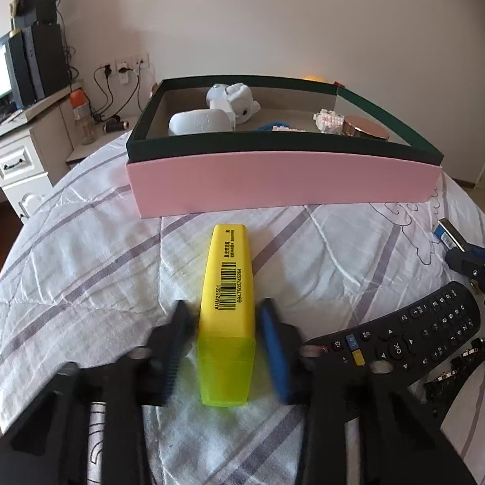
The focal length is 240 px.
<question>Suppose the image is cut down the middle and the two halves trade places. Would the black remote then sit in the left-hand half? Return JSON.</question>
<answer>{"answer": "yes"}</answer>
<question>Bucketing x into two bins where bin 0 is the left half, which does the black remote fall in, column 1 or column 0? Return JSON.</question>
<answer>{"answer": "column 1"}</answer>
